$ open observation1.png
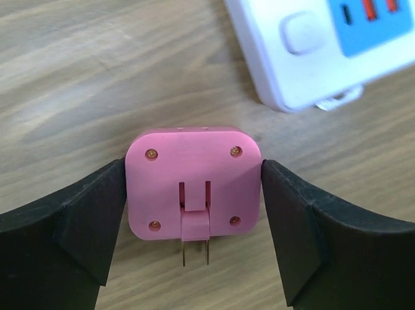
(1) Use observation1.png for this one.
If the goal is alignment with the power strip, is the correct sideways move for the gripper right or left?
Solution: right
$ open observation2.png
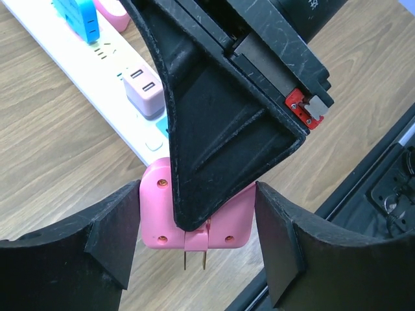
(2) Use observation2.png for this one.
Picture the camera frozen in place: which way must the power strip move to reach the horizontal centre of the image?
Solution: right
